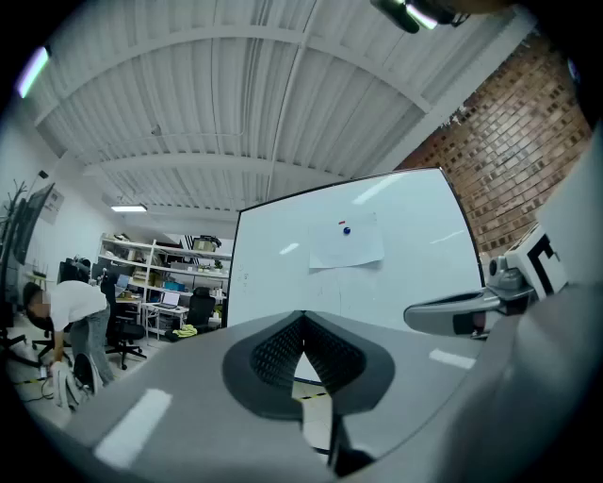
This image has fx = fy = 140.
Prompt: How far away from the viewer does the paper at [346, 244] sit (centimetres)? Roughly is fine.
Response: 54cm

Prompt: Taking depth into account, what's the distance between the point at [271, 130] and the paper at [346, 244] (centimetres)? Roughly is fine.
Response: 164cm

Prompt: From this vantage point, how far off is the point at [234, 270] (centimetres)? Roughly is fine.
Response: 73cm

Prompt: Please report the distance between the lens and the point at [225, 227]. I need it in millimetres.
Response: 3137mm

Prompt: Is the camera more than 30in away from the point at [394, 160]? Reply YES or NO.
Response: YES

